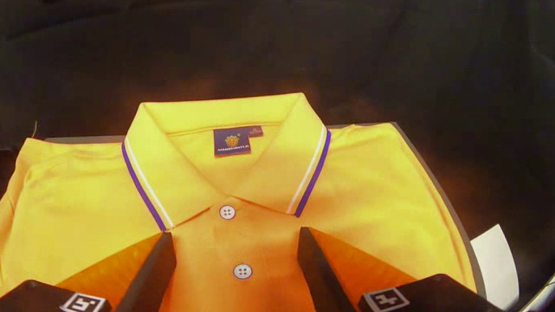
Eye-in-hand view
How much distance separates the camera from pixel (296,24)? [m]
approximately 0.507 meters
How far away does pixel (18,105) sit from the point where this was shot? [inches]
approximately 16.9 inches
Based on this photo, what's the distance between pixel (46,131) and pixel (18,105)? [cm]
approximately 13.1 centimeters
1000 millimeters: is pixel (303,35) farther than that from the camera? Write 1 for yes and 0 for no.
0
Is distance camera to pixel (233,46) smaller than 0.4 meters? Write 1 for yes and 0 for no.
0
